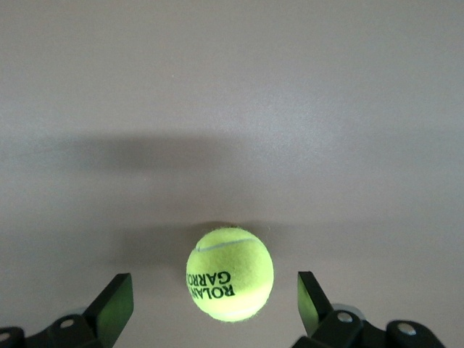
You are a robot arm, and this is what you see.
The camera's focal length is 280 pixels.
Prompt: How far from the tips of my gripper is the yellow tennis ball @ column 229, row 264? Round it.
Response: 3 cm.

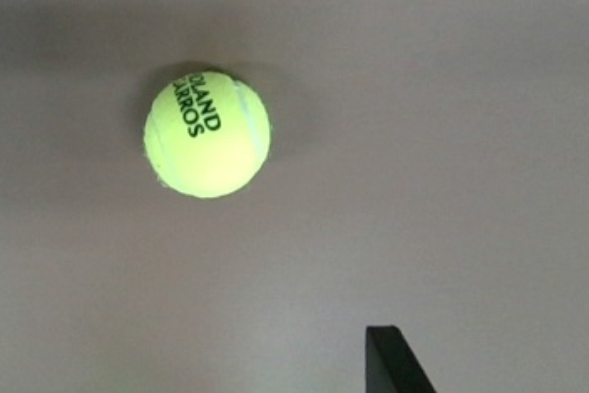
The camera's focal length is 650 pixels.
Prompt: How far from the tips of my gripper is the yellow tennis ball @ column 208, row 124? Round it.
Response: 16 cm.

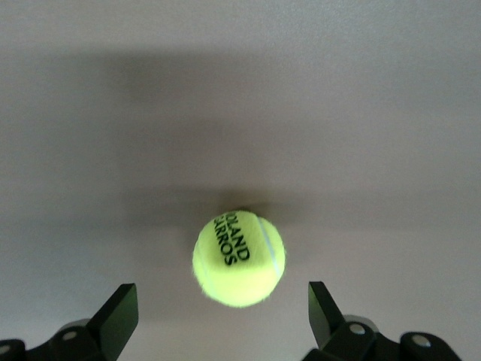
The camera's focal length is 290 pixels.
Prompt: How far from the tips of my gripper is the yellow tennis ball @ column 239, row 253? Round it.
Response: 3 cm.

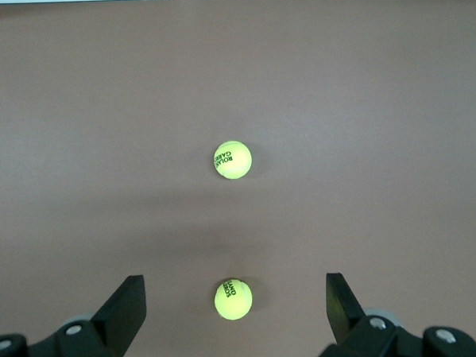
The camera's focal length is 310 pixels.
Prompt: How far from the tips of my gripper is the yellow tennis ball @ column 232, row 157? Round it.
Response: 37 cm.

